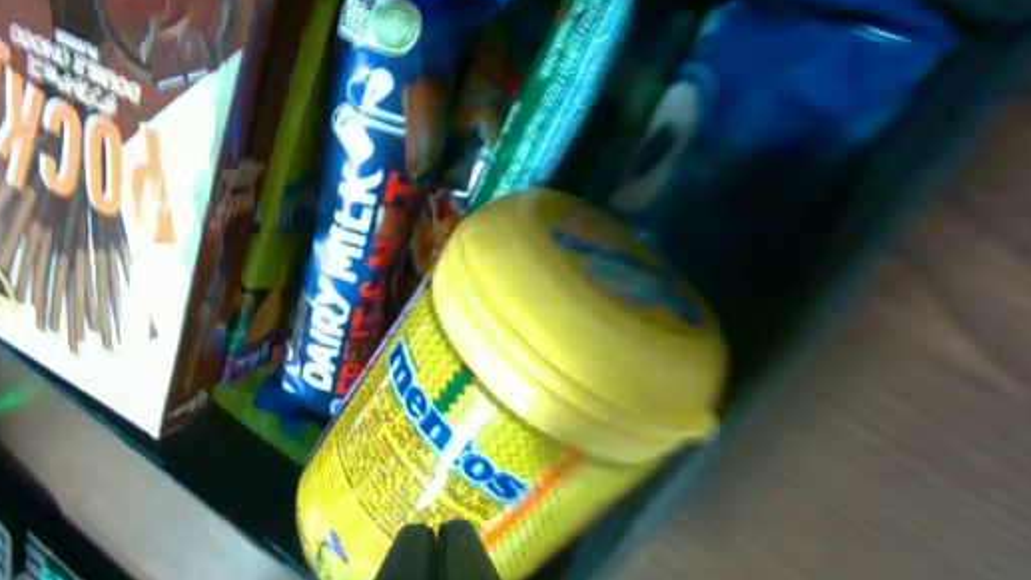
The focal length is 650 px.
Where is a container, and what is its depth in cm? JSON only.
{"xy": [541, 383], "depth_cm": 10.2}
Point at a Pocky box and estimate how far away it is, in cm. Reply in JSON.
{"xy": [116, 58], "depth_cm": 13.3}
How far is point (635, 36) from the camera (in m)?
0.125
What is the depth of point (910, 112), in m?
0.113
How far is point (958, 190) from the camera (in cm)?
14.4
